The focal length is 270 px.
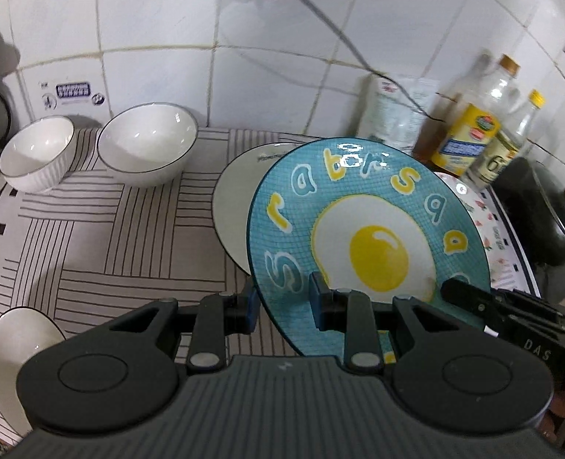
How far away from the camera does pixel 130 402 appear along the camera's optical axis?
43 mm

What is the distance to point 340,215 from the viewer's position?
216 millimetres

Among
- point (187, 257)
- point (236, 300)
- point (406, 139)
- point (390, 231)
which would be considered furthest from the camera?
point (406, 139)

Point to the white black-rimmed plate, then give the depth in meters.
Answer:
(232, 195), 0.306 meters

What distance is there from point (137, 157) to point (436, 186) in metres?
0.340

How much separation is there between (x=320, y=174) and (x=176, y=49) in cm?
25.5

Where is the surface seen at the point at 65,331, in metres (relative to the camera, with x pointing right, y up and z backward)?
(-0.205, -0.099, -0.187)

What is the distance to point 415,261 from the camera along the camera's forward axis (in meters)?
0.213

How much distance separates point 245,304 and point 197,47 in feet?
1.068

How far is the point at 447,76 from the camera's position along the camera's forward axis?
0.332 m

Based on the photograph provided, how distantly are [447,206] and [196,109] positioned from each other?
1.132 feet

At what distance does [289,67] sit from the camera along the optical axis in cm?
32.3

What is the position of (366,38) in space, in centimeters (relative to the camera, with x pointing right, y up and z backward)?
(11.2, 25.1, -28.9)

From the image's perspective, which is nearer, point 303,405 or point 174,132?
point 303,405

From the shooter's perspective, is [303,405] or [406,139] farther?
[406,139]

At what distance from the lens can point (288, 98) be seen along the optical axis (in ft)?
1.197

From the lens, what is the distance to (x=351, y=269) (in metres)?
0.199

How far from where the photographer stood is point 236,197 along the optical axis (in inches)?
12.07
